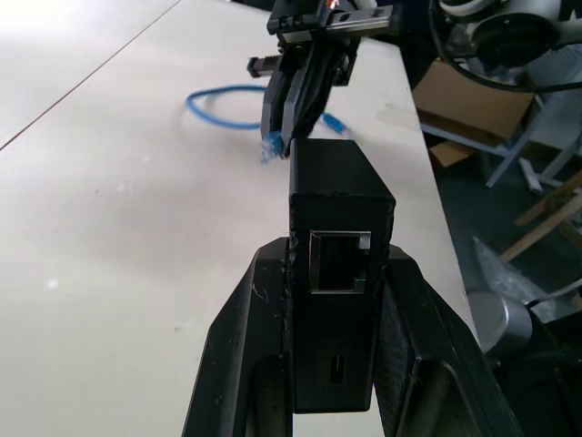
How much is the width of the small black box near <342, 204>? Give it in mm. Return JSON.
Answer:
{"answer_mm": 19}
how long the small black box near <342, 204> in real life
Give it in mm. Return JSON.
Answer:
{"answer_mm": 70}
